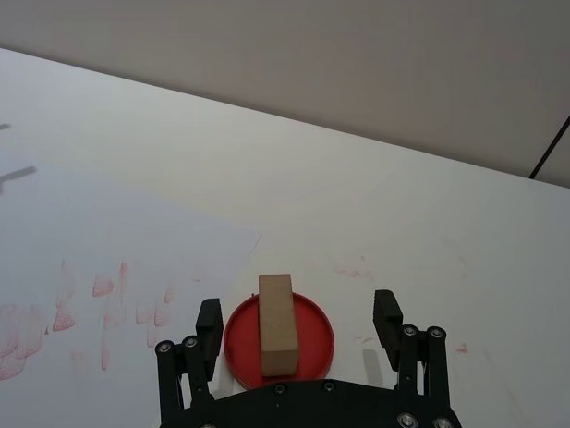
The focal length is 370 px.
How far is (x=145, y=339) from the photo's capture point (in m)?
0.215

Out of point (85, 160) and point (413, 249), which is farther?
point (85, 160)

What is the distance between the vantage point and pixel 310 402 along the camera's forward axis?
0.345 feet

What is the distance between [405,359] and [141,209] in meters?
0.233

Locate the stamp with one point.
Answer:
[277,324]

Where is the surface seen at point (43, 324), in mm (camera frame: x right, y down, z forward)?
(-144, 66, 217)

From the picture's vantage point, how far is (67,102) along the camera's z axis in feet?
1.330

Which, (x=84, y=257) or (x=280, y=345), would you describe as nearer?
(x=280, y=345)

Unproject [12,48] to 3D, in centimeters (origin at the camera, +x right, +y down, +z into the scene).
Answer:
(-38.2, -23.2, 50.7)

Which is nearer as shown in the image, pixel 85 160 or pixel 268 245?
pixel 268 245

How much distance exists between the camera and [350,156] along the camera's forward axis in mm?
371

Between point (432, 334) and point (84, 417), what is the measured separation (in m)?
0.173

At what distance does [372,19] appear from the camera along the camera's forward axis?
12.70 inches

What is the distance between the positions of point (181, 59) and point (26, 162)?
0.199 meters

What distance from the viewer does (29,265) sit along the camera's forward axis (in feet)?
0.810

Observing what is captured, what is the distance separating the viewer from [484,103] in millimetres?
336

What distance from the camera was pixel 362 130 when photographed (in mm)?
404

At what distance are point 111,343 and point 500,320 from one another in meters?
0.249
